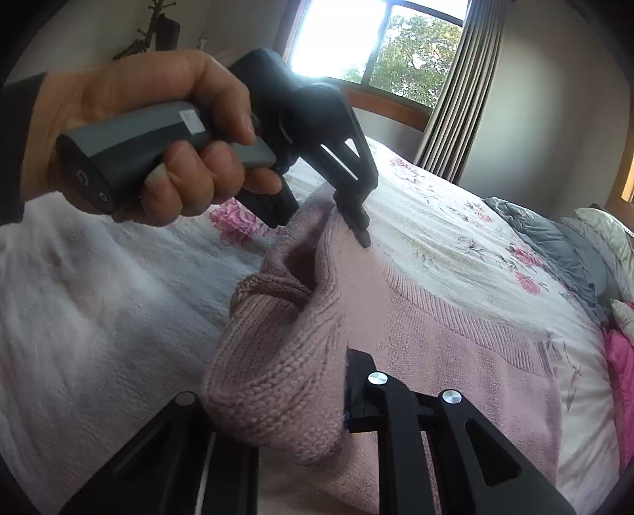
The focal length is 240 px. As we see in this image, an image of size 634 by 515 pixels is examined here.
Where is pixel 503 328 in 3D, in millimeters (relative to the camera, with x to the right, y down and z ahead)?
(289, 91, 287)

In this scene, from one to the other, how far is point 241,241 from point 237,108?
0.616 ft

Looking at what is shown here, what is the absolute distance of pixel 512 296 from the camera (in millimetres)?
348

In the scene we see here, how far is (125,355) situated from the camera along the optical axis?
0.133 m

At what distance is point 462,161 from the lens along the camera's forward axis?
1.372 metres

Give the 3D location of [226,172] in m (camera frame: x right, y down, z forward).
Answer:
(-0.044, -0.048, 0.107)

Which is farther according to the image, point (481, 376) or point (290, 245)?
point (481, 376)

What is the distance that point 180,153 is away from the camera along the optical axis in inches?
3.13

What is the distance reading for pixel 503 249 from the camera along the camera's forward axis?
529mm

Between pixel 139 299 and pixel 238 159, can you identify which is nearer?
pixel 238 159

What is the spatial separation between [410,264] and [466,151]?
1.562 meters

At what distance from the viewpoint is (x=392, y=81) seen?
1.440 metres

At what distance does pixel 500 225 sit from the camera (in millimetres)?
785

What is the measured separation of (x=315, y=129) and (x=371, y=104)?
1865 millimetres

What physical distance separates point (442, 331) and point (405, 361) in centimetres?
8.6

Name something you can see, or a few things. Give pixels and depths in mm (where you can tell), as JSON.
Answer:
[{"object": "curtain", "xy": [455, 91], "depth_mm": 1119}, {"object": "window", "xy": [380, 52]}, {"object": "floral bedspread", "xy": [455, 234], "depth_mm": 488}, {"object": "dusty-pink knitted sweater", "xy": [455, 349], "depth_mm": 246}]

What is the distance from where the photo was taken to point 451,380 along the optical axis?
208 millimetres

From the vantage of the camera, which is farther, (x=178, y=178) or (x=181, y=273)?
(x=181, y=273)
